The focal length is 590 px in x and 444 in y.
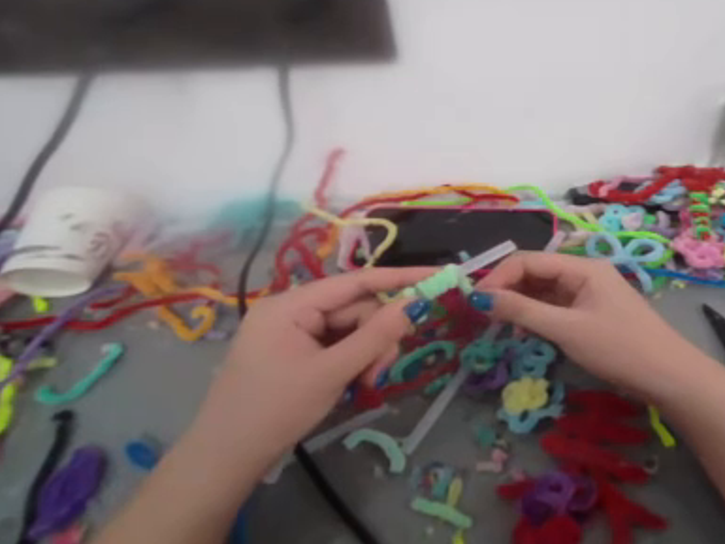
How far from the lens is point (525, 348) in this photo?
0.367 meters

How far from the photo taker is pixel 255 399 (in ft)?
0.962

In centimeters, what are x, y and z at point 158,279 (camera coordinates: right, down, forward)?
(-12.6, -0.1, 45.5)

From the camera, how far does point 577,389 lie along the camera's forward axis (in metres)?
0.341

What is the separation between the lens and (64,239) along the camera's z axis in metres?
0.468

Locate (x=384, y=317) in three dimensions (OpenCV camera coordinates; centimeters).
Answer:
(1.2, 2.6, 29.7)

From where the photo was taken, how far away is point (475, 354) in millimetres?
362

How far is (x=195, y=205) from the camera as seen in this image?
502 millimetres

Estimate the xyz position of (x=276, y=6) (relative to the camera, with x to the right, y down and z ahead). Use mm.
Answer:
(-53, -197, 322)

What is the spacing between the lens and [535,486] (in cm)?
30.7

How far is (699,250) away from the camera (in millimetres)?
358

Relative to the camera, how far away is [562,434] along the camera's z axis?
0.332 meters
